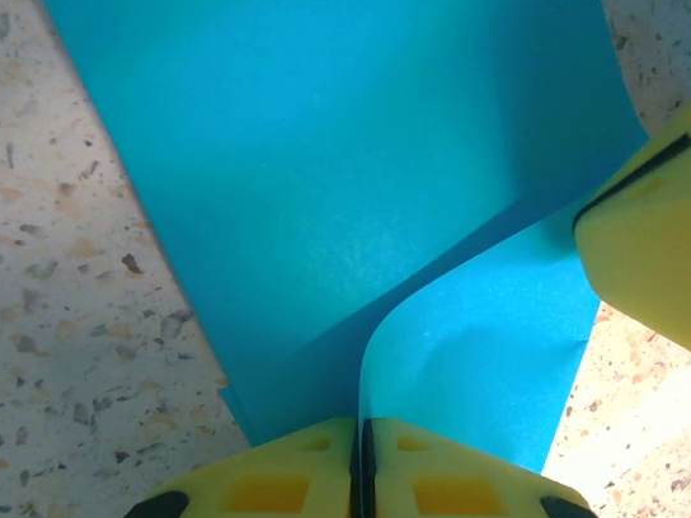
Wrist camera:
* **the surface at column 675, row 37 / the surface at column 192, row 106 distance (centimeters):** 10.0
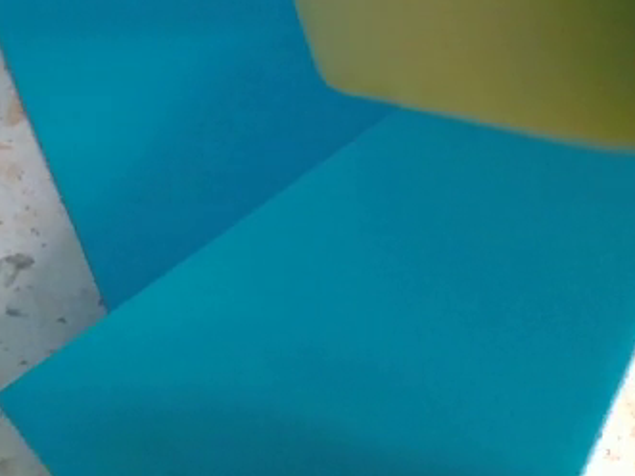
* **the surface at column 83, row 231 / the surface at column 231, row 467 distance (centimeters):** 4.0
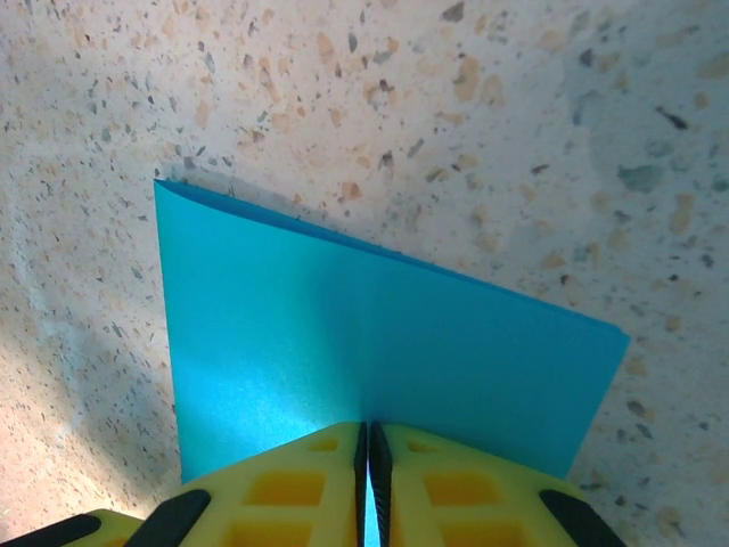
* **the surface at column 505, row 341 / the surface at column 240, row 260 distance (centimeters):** 5.5
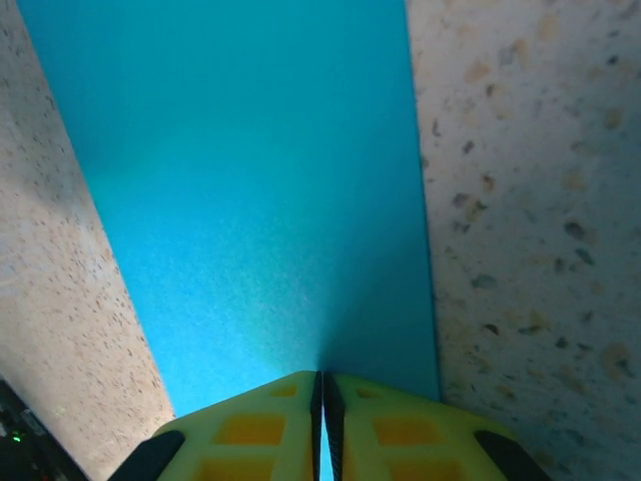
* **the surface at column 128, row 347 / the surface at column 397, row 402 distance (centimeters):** 13.3
